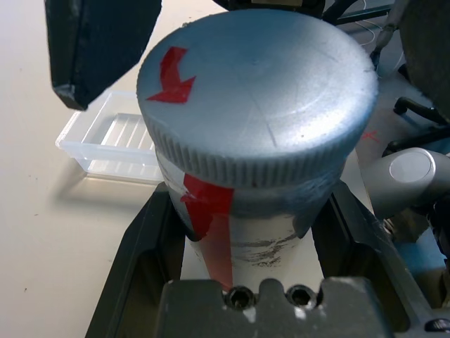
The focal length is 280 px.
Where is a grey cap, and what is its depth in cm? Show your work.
Location: (280, 96)
Endpoints: (138, 98), (375, 98)
Span in pixels = 375 - 138 = 237 px
Physical span: about 5.3 cm
Depth = focal length * physical span / span in pixels = 280 * 5.3 / 237 = 6.3 cm
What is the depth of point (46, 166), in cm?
26.9
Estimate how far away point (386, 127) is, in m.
1.319
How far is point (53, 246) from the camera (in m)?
0.224
